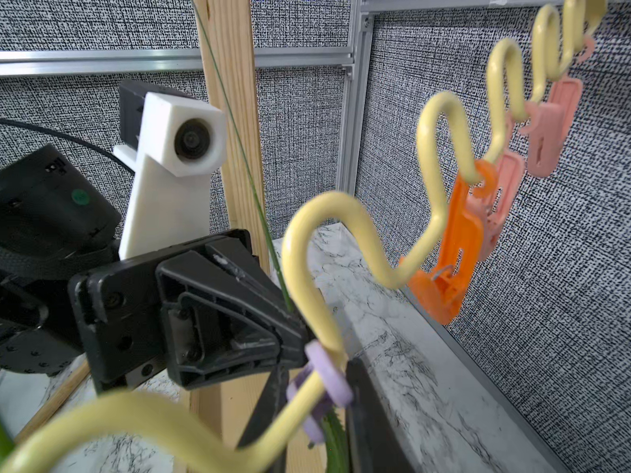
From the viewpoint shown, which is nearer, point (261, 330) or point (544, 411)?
point (261, 330)

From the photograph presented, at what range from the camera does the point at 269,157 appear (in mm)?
638

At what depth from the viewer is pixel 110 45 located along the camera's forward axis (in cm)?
43.0

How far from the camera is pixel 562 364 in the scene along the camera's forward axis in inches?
13.29

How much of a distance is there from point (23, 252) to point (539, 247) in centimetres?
48.7

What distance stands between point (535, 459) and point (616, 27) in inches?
18.44

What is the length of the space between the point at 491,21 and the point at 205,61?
1.209 feet

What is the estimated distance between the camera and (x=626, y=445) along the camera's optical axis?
0.974 ft

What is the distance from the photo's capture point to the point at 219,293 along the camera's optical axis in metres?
0.117

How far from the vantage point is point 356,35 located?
544 millimetres

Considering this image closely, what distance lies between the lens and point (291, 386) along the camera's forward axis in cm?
8.2

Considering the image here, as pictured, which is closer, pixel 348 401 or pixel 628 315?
pixel 348 401

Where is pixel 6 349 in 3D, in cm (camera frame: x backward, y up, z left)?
(-17.3, -6.9, 20.2)

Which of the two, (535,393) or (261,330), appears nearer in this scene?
(261,330)

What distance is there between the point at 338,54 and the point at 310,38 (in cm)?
6.5

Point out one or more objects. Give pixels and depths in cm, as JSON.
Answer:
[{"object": "purple clip", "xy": [333, 380], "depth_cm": 7.0}]

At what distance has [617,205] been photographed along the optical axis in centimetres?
26.7

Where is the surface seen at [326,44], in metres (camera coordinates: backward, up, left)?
(-0.556, 0.383, -0.023)
